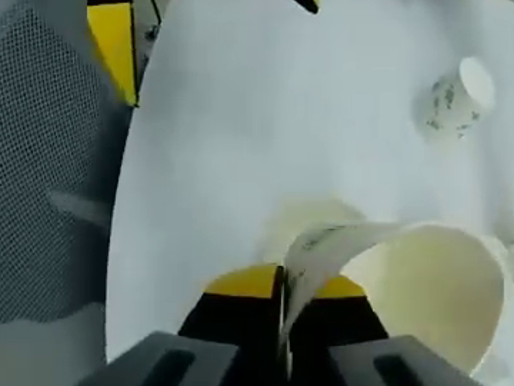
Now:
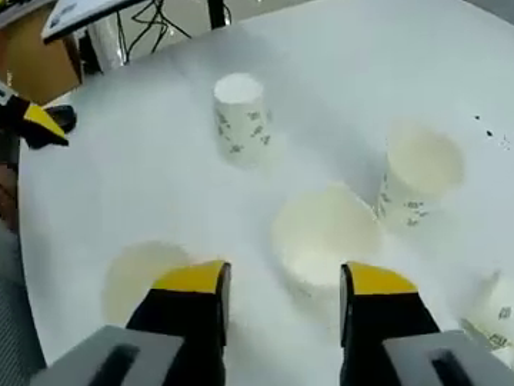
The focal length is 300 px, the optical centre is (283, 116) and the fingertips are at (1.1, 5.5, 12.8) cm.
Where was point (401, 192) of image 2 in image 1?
out of view
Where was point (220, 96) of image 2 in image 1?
[464, 79]
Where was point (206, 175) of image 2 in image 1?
[386, 126]
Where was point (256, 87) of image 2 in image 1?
[491, 93]
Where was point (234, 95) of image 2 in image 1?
[475, 87]
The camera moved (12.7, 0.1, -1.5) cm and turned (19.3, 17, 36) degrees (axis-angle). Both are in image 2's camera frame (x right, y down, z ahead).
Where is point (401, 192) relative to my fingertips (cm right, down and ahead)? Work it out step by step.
Same point in image 1: out of view, so can't triangulate
Estimated depth ≈ 22.5 cm
Right of the camera ≈ 9.6 cm
Down from the camera ≈ 6.1 cm
Offset = (right, down, depth) - fingertips = (9.6, 6.1, 22.5) - (1.1, 5.5, 12.8) = (8.5, 0.6, 9.7) cm
Would the fingertips close on that exact spot? no
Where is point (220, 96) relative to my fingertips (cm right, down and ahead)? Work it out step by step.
Same point in image 1: (464, 79)
Lens distortion: too large to triangulate
Estimated depth ≈ 29.3 cm
Right of the camera = (x - centre x) · depth / focal length = (220 - 283) · 29.3 / 300 = -6.2 cm
Down from the camera = (y - centre y) · depth / focal length = (96 - 116) · 29.3 / 300 = -2.0 cm
Offset = (right, down, depth) - fingertips = (-6.2, -2.0, 29.3) - (1.1, 5.5, 12.8) = (-7.3, -7.5, 16.5) cm
Would the fingertips close on that exact spot? no
